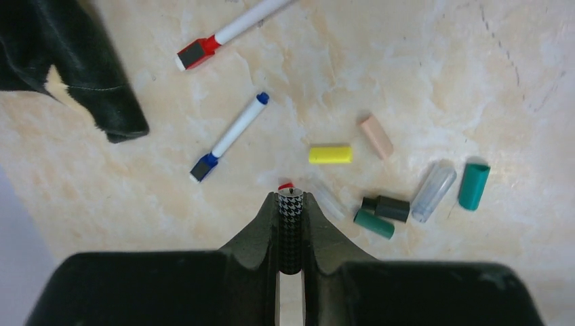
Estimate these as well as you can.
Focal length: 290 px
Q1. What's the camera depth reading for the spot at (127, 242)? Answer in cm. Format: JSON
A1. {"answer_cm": 36.3}

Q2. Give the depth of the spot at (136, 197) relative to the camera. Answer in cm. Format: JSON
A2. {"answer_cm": 31.9}

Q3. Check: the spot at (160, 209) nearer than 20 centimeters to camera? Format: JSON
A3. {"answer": false}

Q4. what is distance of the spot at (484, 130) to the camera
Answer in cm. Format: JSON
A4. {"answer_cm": 18.0}

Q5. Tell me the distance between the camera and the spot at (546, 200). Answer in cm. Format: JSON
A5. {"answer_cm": 18.4}

